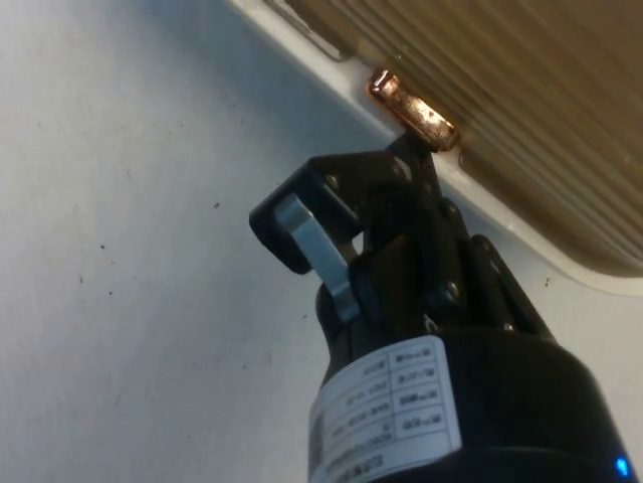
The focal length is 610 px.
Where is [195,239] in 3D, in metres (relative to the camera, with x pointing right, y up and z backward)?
(-0.080, 0.008, -0.382)

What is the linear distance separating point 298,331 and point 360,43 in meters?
0.22

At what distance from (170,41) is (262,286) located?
15.7 cm

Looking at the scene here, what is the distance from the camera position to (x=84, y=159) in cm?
36.1

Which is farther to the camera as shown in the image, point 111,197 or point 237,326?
point 237,326

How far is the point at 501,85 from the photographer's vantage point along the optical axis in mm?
217

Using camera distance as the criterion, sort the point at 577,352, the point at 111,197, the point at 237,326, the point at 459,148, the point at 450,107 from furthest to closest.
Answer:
the point at 577,352 > the point at 237,326 > the point at 111,197 > the point at 459,148 > the point at 450,107

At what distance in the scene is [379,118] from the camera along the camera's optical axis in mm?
252

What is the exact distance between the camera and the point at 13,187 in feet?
1.18

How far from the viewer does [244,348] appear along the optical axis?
15.91 inches

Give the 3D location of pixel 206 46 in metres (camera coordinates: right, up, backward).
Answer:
(-0.068, 0.119, -0.357)

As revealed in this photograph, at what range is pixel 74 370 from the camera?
1.277ft

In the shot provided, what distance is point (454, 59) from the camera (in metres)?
0.22

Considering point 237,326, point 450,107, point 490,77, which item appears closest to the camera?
point 490,77

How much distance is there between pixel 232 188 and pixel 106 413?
16.7 cm

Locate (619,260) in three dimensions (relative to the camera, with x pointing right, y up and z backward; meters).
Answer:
(0.133, -0.003, -0.276)

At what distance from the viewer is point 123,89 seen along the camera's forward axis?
356 millimetres

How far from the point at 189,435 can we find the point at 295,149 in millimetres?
203

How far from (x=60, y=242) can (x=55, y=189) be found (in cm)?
3.1

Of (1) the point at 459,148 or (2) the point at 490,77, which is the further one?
(1) the point at 459,148

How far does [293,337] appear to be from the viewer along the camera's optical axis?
16.05 inches

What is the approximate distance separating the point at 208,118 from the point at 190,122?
0.01 meters

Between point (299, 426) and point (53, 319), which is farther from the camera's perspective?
point (299, 426)
